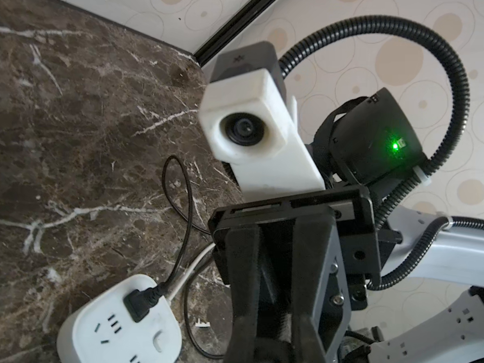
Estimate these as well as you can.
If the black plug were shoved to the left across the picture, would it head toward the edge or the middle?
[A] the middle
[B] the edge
B
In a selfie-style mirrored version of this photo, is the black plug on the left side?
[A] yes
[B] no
B
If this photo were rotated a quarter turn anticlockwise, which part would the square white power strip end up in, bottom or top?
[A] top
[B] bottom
B
